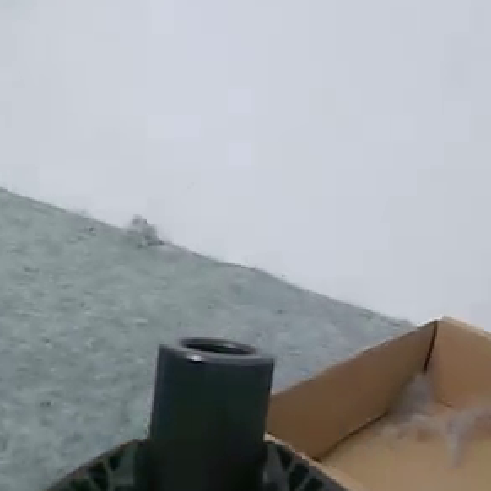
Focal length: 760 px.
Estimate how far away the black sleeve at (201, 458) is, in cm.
11.9
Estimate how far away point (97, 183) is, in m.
0.652
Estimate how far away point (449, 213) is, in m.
0.487
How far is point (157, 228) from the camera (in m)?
0.627
